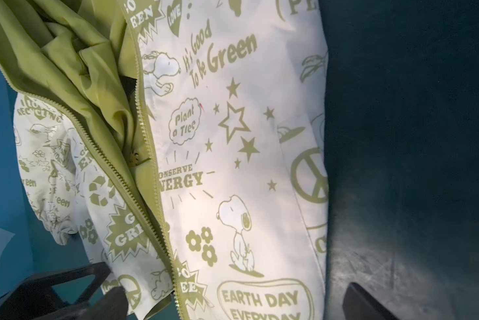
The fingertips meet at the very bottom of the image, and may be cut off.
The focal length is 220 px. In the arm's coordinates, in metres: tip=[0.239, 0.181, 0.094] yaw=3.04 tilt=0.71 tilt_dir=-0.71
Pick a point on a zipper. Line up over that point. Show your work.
Zipper: at (146, 130)
Spot straight below the gripper: (277, 249)
Error right in the picture ≈ -0.133 m
Error up in the picture ≈ 0.077 m
Picture right, in the arm's axes = (cos(yaw), sin(yaw)) = (cos(3.04), sin(3.04)) = (-0.995, 0.101)
Picture up, in the arm's axes = (-sin(yaw), cos(yaw)) = (-0.101, -0.995)
Move = error right * picture right + error up * picture up = -0.133 * (-0.995, 0.101) + 0.077 * (-0.101, -0.995) = (0.125, -0.090) m
New position = tip + move = (0.239, 0.181) + (0.125, -0.090) = (0.364, 0.091) m
Length of the move = sqrt(0.125^2 + (-0.090)^2) = 0.154 m
Lined up to begin with (within 0.02 m)? 0.154 >= 0.02, so no
